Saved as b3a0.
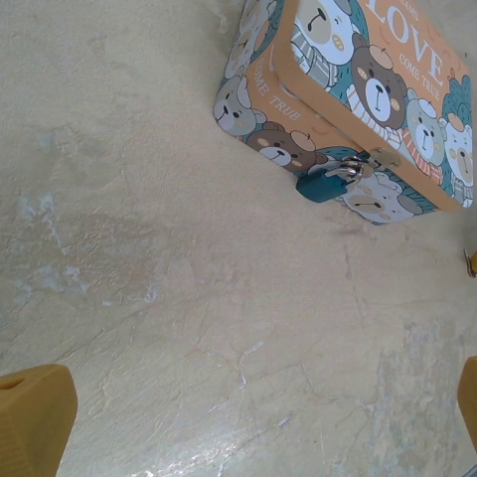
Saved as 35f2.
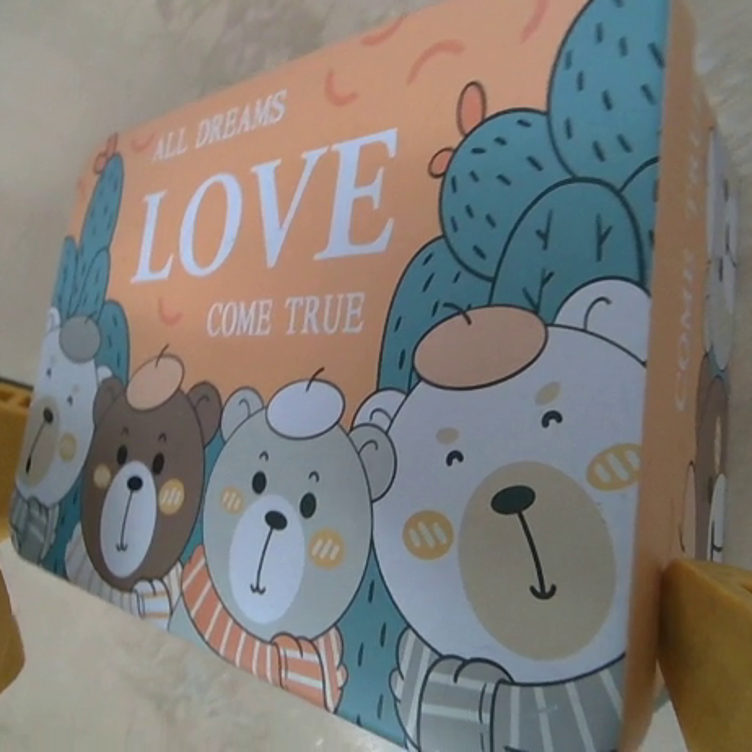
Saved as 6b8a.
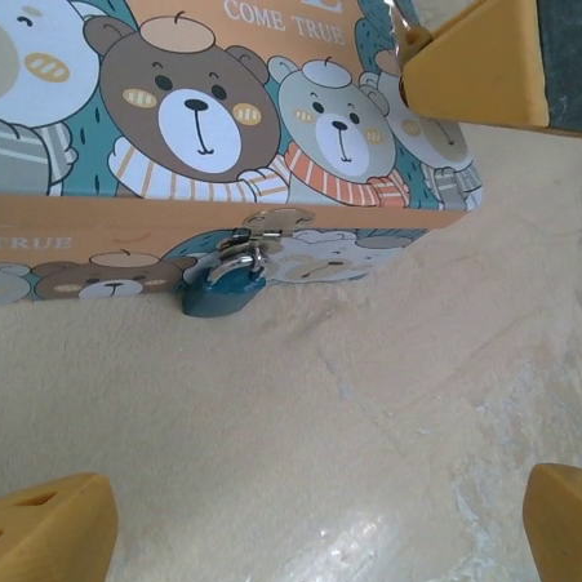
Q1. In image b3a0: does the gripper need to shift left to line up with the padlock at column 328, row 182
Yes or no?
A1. no

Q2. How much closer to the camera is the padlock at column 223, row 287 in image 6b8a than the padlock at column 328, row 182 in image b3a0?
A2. 75 mm

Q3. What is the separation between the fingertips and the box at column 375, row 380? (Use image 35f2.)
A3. 35 mm

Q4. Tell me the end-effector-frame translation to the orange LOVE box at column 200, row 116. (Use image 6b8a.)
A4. 31 mm left, 59 mm up, 74 mm forward

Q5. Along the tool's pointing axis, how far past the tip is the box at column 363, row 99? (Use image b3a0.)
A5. 145 mm

